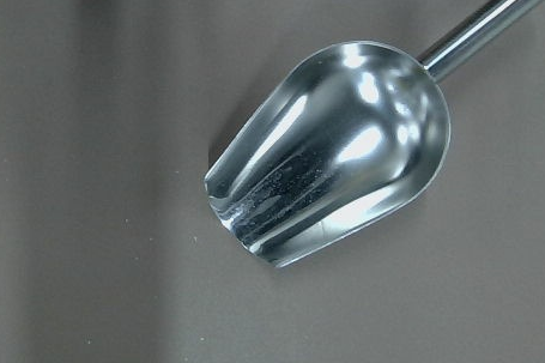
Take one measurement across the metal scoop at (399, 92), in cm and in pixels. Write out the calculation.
Physical span ≈ 7.8 cm
Endpoints: (372, 41), (440, 166)
Span in pixels = sqrt((440 - 372)^2 + (166 - 41)^2) = 142 px
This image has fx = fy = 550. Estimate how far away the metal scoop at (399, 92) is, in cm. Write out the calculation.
Depth = focal length * physical span / span in pixels = 550 * 7.8 / 142 = 30.2 cm
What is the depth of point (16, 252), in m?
0.344
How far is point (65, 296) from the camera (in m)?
0.345
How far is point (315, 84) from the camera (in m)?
0.311
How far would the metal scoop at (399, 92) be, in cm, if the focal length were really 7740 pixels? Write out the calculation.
Depth = focal length * physical span / span in pixels = 7740 * 7.8 / 142 = 425.2 cm
